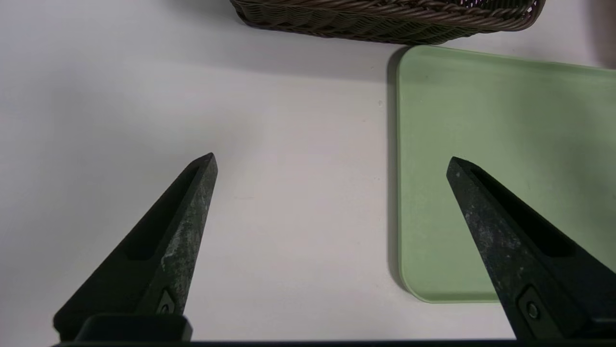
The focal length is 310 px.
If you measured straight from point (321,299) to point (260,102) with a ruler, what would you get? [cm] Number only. 20.0
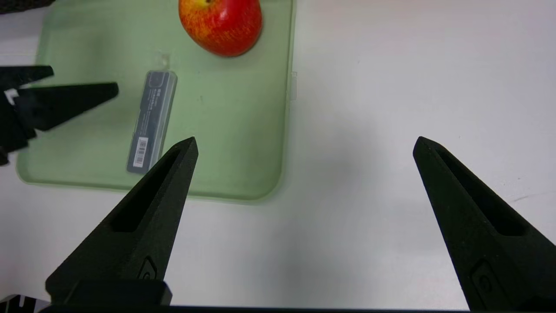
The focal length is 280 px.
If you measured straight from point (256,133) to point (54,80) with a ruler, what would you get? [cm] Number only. 32.6
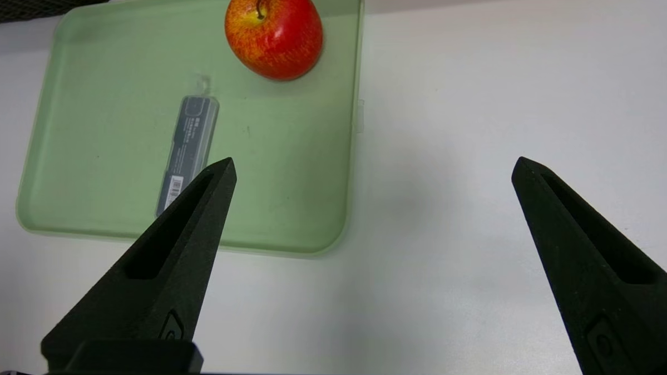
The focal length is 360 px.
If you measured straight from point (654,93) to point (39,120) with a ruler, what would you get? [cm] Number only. 60.4
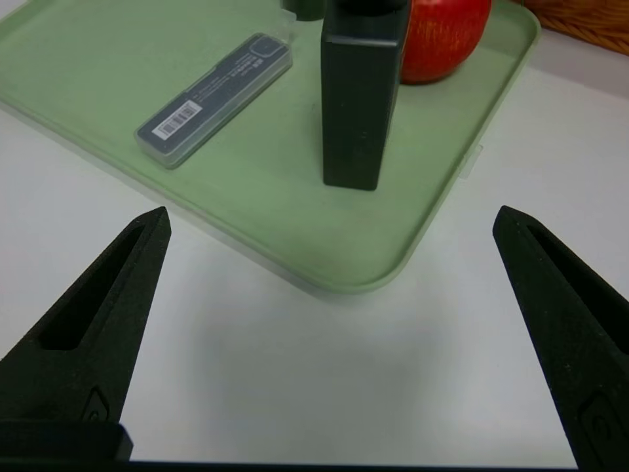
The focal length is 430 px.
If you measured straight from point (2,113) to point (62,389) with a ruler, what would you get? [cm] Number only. 32.9
